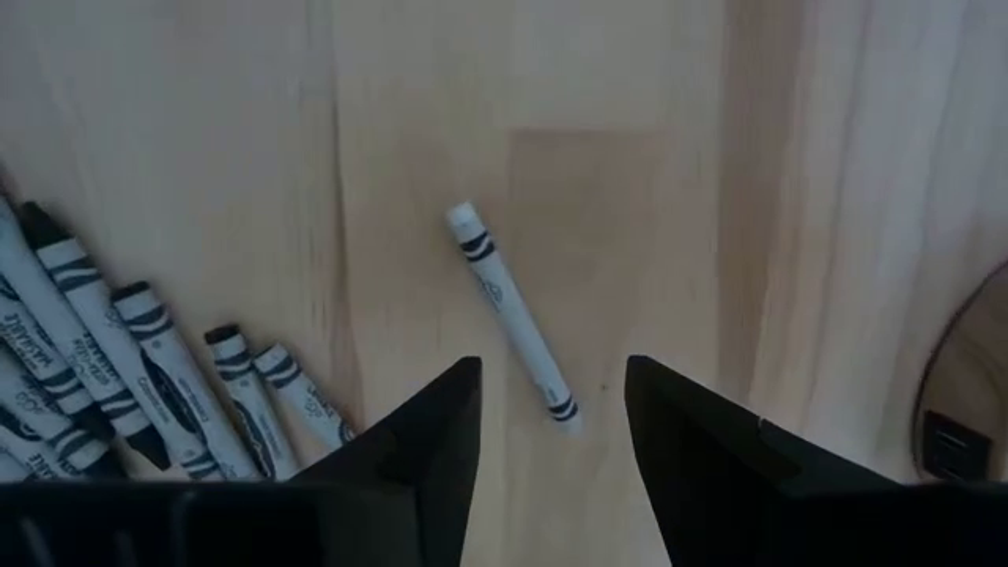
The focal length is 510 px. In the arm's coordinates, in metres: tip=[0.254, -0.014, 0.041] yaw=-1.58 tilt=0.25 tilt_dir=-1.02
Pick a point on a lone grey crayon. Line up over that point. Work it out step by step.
Lone grey crayon: at (511, 312)
Where the gripper would land: (508, 310)
Error right in the picture ≈ 0.000 m
Error up in the picture ≈ -0.001 m
Picture right, in the arm's axes = (cos(yaw), sin(yaw)) = (cos(-1.58), sin(-1.58)) = (-0.009, -1.000)
Picture up, in the arm's axes = (-sin(yaw), cos(yaw)) = (1.000, -0.009)
Move = error right · picture right + error up · picture up = 0.000 · (-0.009, -1.000) + (-0.001) · (1.000, -0.009) = (-0.001, 0.000) m
Goal = tip + move = (0.254, -0.014) + (-0.001, 0.000) = (0.253, -0.014) m
Distance to move = √((-0.001)² + 0.000²) = 0.001 m
Lined up already (within 0.02 m)? 0.001 < 0.02, so yes
